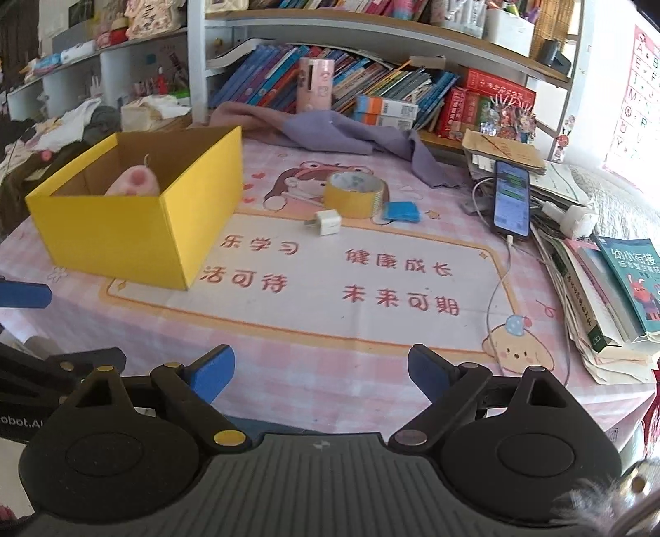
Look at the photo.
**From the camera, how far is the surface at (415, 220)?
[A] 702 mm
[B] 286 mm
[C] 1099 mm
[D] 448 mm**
D

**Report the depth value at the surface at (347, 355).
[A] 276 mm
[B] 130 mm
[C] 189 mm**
A

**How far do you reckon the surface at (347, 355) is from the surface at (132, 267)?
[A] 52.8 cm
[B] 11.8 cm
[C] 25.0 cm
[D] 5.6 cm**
C

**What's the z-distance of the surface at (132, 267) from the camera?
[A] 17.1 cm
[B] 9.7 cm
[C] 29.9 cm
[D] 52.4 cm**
C

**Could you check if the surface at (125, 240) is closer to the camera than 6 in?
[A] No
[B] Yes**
A

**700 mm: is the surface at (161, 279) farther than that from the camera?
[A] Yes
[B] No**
B

